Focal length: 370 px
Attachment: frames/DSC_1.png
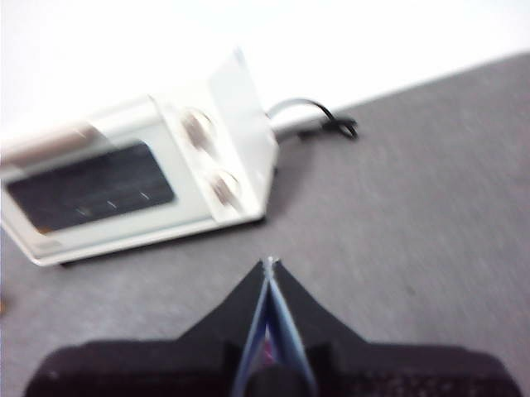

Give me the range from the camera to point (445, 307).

30.1 cm

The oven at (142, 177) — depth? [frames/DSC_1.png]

45.5 cm

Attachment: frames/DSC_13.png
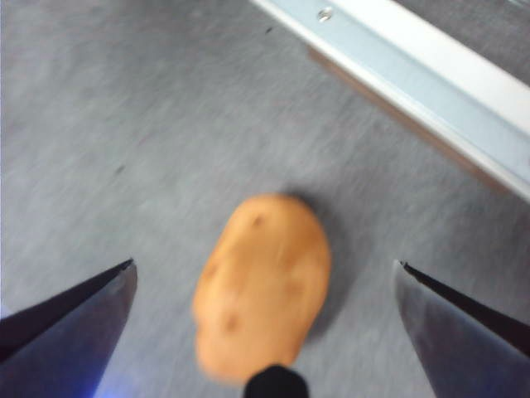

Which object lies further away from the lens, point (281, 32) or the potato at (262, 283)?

point (281, 32)

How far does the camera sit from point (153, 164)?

25.0 cm

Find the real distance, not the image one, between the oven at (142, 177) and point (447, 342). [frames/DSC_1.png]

36.3 cm

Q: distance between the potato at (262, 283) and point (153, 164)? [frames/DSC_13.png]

12.7 cm

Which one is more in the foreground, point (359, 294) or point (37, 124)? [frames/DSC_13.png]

point (359, 294)

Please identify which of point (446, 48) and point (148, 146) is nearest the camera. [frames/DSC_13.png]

point (446, 48)

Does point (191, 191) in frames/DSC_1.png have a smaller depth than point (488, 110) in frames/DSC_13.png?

no

